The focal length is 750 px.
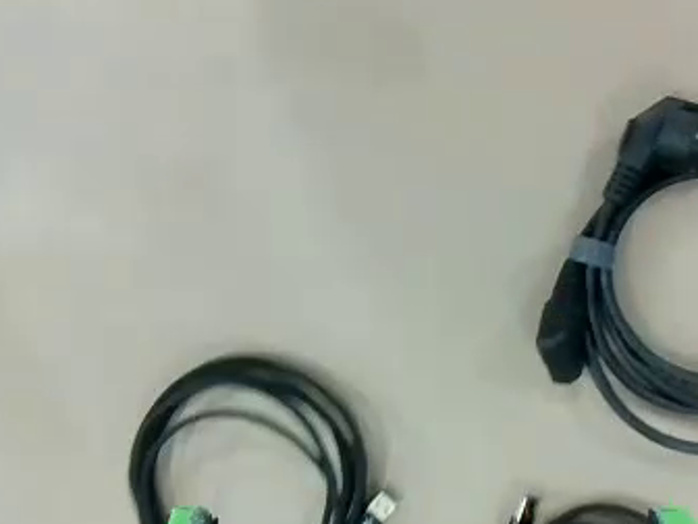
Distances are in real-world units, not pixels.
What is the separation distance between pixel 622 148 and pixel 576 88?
0.048 m

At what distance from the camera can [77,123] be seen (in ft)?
1.561

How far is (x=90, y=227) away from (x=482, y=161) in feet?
0.826

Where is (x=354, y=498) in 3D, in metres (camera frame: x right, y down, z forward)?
(0.002, 0.127, 0.392)

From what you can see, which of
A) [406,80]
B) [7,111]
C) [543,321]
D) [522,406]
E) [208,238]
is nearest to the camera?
[543,321]

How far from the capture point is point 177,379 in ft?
1.455

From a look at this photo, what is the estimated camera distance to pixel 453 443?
0.389 m

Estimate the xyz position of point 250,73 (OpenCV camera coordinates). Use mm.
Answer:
(-59, -113, 437)

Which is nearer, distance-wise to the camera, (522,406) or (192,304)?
(522,406)

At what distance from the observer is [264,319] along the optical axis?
1.398ft

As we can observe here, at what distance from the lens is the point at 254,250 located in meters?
0.430

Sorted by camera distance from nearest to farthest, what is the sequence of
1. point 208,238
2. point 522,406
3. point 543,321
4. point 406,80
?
point 543,321
point 522,406
point 406,80
point 208,238

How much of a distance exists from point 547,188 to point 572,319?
7.5 cm

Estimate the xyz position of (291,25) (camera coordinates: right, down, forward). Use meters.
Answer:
(-0.035, -0.140, 0.430)

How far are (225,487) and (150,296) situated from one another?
125mm

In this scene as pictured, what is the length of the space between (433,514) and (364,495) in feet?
0.129

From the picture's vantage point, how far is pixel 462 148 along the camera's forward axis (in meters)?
0.395

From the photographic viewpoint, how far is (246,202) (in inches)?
17.07

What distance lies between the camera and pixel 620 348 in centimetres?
35.2

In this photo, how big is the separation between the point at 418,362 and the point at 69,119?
0.284 m

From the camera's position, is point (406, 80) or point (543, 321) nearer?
point (543, 321)

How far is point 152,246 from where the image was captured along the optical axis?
452 millimetres

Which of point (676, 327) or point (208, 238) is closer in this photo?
point (676, 327)
